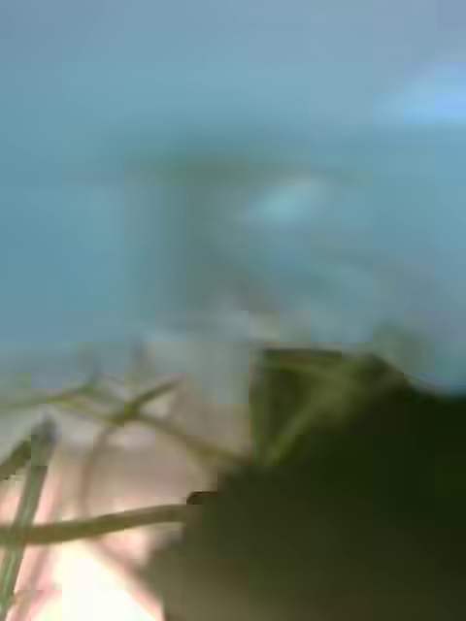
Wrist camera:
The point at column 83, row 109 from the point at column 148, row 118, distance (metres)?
0.024 m

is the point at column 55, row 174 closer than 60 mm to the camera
No

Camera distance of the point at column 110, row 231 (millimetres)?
125 mm

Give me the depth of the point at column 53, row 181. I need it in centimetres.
12.9 cm

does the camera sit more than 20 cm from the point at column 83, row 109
No

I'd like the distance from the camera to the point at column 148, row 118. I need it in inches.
4.8 in

